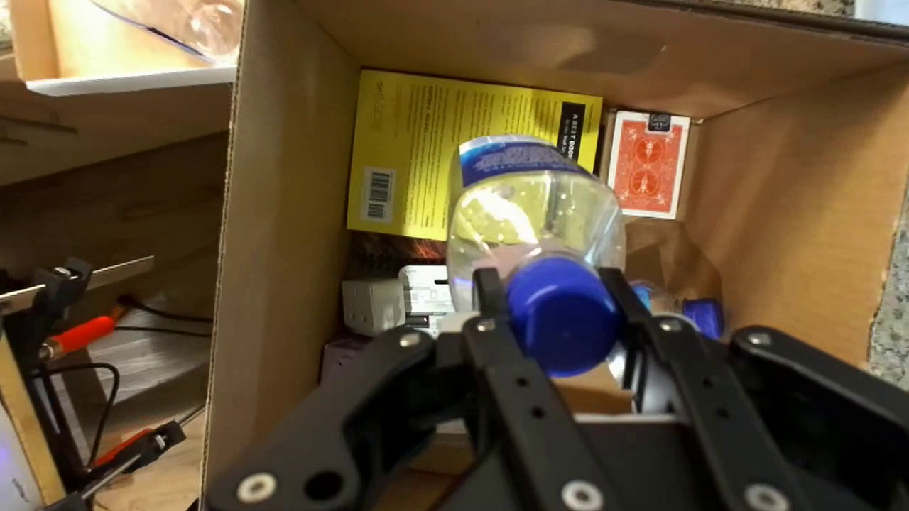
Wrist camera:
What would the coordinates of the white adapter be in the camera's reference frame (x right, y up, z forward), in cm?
-7.4, -4.2, 45.3
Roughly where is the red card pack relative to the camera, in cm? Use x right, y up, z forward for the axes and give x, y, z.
17.6, 8.1, 47.2
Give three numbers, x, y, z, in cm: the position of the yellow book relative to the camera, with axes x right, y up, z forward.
-3.3, 8.7, 45.3
